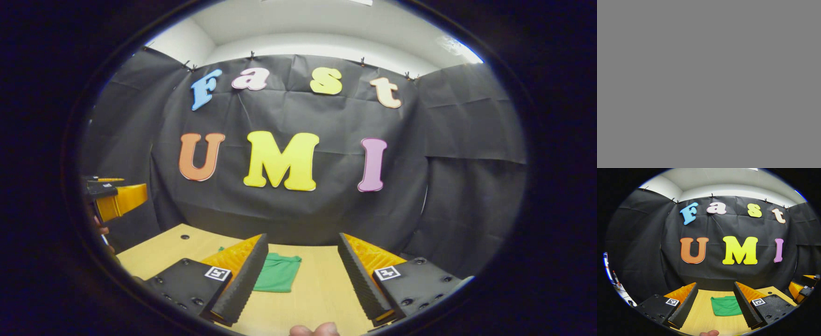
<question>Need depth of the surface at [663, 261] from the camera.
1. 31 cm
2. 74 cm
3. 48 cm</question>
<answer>2</answer>
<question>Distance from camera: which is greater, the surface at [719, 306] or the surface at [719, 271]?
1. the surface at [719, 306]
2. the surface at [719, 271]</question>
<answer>2</answer>
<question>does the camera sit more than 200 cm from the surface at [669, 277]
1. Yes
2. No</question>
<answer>2</answer>
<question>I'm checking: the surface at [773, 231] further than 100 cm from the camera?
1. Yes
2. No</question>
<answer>2</answer>
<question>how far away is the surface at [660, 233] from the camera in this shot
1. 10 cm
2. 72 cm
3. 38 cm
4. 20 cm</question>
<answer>2</answer>
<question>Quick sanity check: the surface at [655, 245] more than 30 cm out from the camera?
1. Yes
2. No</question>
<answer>1</answer>
